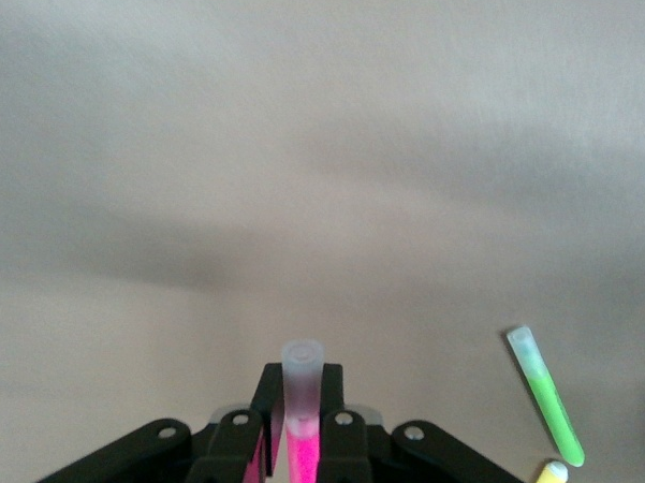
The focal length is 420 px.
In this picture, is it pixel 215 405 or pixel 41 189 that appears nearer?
pixel 41 189

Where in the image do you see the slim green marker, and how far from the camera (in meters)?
(547, 398), 0.288 meters

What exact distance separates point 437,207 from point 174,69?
165mm

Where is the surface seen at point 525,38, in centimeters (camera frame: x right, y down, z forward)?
(10.6, -10.6, 21.6)

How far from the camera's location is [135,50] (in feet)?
0.72

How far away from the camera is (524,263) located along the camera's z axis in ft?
0.86

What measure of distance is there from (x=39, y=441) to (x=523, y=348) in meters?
0.36

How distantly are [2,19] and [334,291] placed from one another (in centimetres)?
22.9

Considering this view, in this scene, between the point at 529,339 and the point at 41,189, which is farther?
the point at 529,339

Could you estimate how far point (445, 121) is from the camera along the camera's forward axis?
9.09 inches

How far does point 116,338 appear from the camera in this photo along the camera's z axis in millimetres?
279

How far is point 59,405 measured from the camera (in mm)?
300

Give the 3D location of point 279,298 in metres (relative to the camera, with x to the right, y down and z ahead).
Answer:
(-0.028, 0.037, 0.270)

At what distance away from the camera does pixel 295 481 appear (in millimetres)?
181

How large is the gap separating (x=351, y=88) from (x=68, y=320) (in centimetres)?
23.3

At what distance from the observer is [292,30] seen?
8.46 inches

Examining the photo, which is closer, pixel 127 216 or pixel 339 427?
pixel 339 427

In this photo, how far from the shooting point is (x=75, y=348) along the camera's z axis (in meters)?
0.28
